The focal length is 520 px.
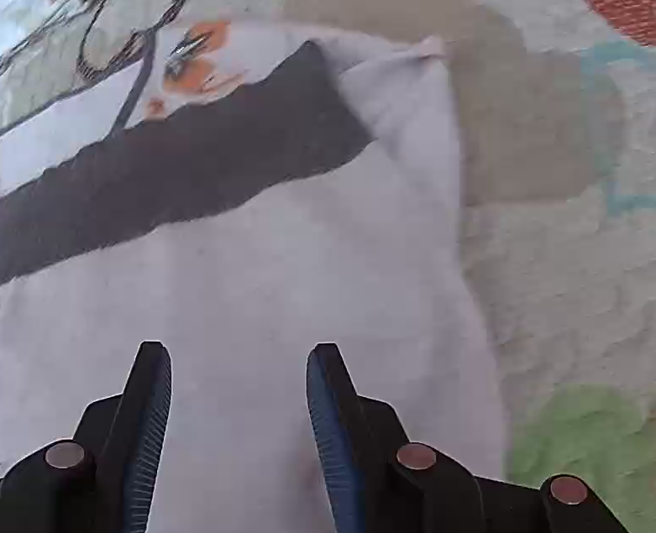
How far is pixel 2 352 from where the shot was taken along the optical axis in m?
0.222

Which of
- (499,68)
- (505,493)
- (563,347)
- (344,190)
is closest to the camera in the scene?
(505,493)

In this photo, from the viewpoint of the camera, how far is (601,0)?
22.9cm

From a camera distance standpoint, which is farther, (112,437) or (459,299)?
(459,299)

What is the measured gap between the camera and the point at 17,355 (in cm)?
21.9

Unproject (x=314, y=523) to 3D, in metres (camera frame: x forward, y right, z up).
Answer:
(0.160, -0.001, -0.087)

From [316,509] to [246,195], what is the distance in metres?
0.133

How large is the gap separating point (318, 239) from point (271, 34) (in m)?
0.135

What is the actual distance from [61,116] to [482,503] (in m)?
0.337

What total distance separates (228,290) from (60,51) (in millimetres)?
298

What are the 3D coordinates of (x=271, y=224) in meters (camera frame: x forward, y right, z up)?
(0.212, -0.023, 0.017)

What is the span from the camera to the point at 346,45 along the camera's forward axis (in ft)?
0.778

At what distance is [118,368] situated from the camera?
0.201 metres

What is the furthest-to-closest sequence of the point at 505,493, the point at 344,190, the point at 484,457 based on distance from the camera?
the point at 344,190, the point at 484,457, the point at 505,493

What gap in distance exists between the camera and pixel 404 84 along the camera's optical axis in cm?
21.8

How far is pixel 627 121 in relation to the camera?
0.203 m

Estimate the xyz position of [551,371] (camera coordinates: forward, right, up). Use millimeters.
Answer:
(170, 80, -38)

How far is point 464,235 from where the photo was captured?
203 millimetres

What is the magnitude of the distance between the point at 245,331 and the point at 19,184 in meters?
0.206

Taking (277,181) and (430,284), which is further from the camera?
(277,181)

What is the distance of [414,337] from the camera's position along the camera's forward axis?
178mm

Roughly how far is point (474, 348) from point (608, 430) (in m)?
0.059

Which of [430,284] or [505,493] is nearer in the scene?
[505,493]
